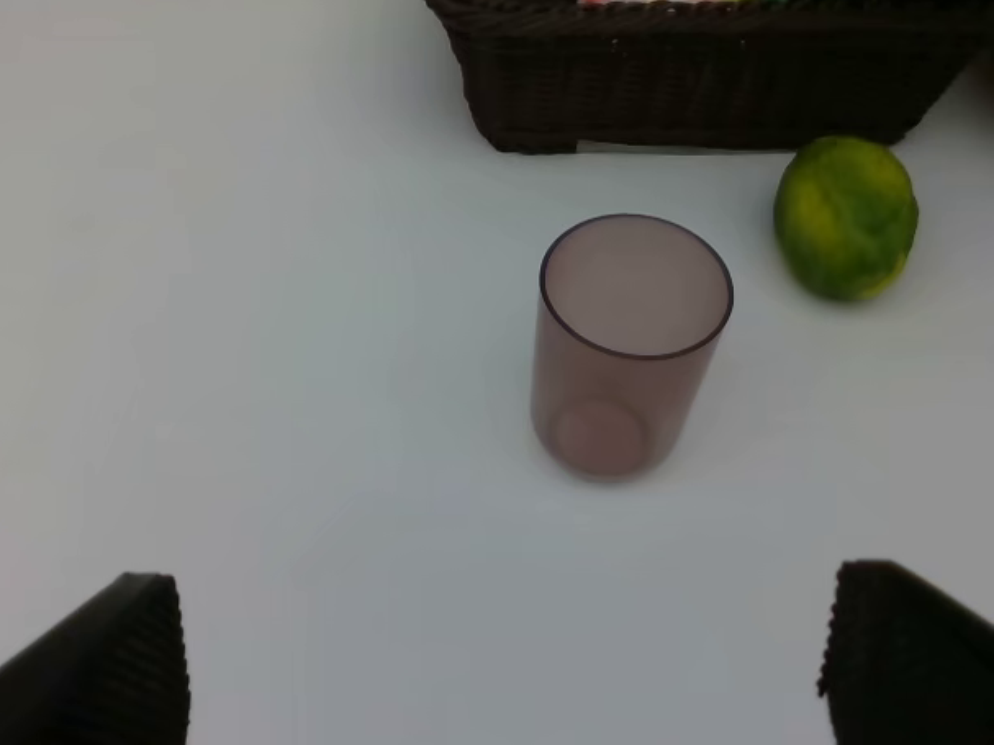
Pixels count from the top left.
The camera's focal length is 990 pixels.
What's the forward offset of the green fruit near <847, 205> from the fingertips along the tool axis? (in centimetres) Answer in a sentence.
For the fingertips to be even with the green fruit near <847, 205>, the arm must advance 31.8 cm.

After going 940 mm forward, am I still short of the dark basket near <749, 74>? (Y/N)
N.

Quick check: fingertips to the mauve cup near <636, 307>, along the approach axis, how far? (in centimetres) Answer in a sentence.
In the pointing direction, the distance still to close between the jaws and the mauve cup near <636, 307> is 24.5 cm.

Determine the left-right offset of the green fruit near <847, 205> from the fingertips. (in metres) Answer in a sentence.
In the left-right direction, the green fruit near <847, 205> is displaced from the claw by 0.157 m right.

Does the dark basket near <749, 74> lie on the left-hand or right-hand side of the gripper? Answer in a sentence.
To line up with the dark basket near <749, 74>, the gripper must shift right.

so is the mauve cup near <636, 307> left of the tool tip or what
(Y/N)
N.

